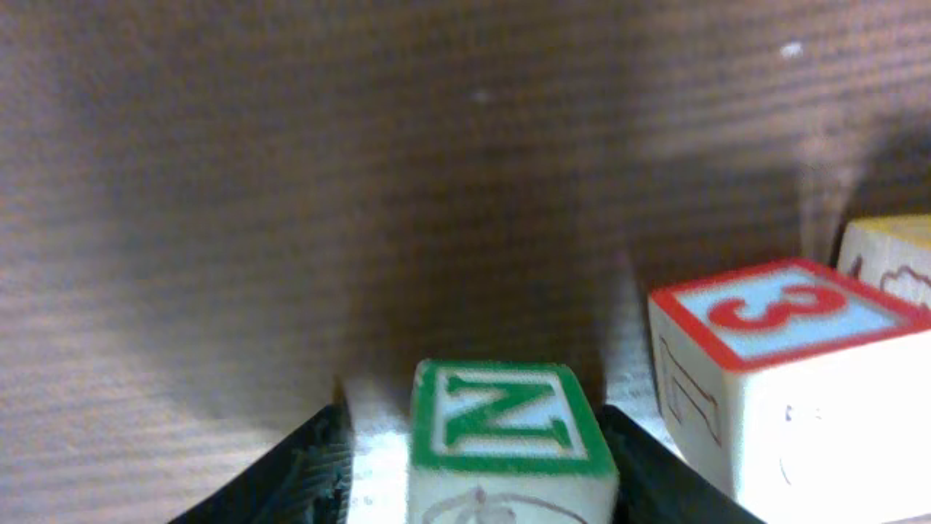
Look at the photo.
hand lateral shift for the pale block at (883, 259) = right by 7.0 centimeters
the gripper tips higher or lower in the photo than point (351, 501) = higher
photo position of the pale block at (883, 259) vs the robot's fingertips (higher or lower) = higher
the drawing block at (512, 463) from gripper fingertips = 2.9 centimeters
